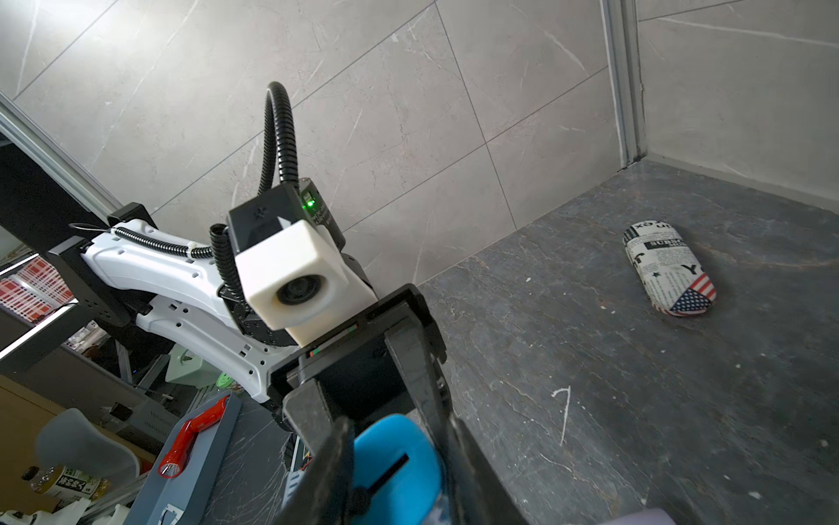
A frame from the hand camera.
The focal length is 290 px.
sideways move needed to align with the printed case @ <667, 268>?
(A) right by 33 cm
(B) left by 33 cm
(A)
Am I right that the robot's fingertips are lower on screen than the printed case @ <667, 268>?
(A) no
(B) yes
(B)
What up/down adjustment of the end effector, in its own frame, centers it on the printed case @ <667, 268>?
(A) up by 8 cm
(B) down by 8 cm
(B)
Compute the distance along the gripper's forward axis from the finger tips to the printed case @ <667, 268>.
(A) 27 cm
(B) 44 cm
(A)
